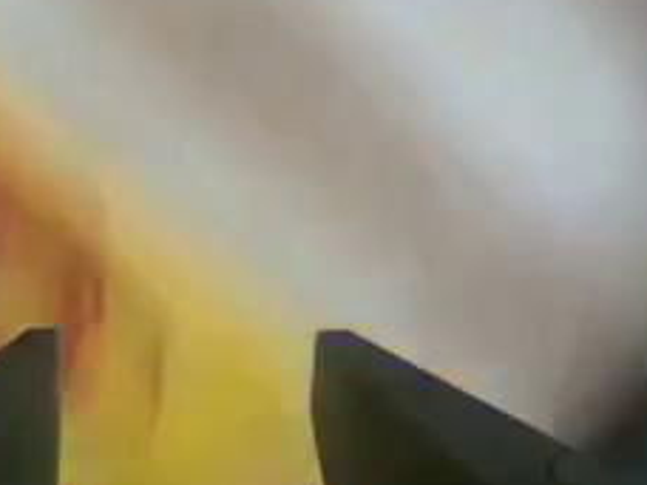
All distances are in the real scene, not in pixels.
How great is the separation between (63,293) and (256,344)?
55 millimetres

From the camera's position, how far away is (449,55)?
254mm

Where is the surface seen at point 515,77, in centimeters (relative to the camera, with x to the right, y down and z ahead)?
(4.9, -4.4, 26.3)

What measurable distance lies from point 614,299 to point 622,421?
41mm

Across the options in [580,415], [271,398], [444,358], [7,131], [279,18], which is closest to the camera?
[7,131]

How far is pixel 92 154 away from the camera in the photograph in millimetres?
223

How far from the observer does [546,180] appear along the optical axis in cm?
27.6

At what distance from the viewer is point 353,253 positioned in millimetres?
259

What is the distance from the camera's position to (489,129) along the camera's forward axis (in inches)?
10.42

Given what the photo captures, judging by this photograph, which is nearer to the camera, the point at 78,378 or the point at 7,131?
the point at 7,131

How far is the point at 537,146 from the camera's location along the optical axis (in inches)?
10.70

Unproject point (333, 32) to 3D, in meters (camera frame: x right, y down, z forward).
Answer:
(0.002, -0.053, 0.240)

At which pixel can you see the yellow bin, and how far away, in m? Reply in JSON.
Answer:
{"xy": [171, 469], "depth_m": 0.252}

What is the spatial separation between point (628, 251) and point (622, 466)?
65mm

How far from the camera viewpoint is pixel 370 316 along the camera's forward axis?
266 mm

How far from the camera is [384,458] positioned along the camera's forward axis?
9.0cm

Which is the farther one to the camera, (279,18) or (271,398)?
(271,398)
